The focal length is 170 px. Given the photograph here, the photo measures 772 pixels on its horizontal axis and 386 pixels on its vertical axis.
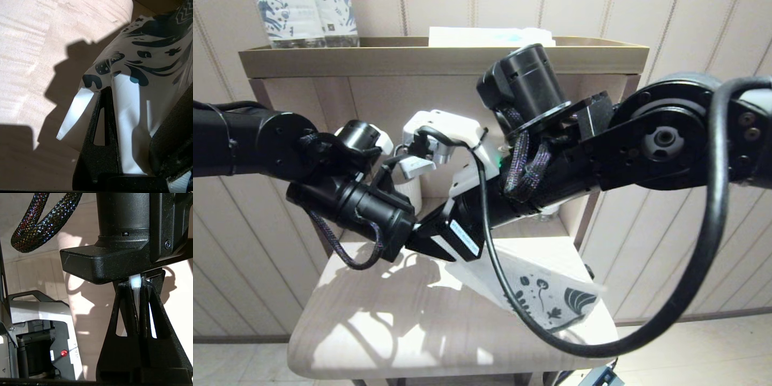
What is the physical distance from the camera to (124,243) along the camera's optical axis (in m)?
0.115

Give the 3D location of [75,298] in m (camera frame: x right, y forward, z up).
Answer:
(-0.033, 0.289, -0.015)

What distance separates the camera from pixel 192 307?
265 mm

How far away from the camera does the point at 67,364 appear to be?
0.783 m

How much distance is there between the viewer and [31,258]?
1.266 metres

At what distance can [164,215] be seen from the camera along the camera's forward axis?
0.099m

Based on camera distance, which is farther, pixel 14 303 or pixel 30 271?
pixel 30 271

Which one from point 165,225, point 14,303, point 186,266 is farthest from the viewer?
point 14,303

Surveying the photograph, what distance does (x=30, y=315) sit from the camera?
84.4 centimetres

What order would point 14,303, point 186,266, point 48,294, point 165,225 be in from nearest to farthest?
point 165,225 → point 186,266 → point 14,303 → point 48,294

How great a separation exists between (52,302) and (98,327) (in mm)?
642

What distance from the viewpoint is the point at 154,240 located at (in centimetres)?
10.8

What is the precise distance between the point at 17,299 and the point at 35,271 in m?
0.375

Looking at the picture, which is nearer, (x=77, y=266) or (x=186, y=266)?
(x=77, y=266)

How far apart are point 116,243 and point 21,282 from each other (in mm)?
1212

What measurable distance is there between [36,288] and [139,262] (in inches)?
45.63

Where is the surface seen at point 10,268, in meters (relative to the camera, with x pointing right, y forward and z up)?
(-0.577, 1.261, 0.140)

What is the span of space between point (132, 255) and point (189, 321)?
212 millimetres

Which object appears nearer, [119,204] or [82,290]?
[119,204]

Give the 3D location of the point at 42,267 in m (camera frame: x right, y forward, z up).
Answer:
(-0.360, 1.233, 0.149)

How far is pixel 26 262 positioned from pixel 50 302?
1.718 ft

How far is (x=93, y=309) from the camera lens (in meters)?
0.278

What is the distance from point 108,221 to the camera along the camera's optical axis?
0.120 m
